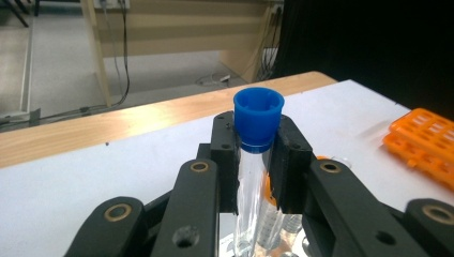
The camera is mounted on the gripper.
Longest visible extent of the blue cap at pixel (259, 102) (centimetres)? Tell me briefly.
Roughly 2.6 centimetres.
